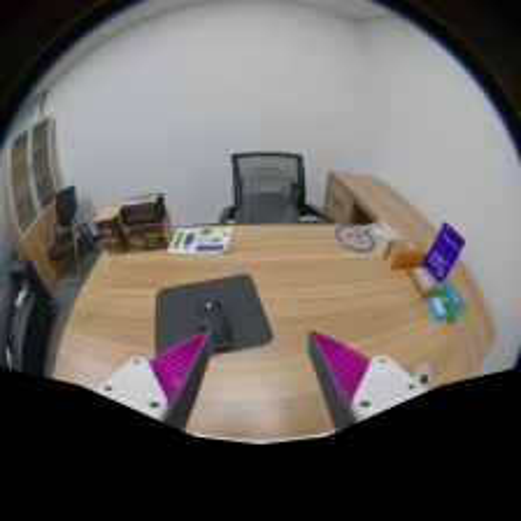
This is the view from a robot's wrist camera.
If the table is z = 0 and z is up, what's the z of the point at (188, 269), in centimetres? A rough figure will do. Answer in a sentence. Its height is 0cm.
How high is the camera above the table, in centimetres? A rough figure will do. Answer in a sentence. It's 39cm up.
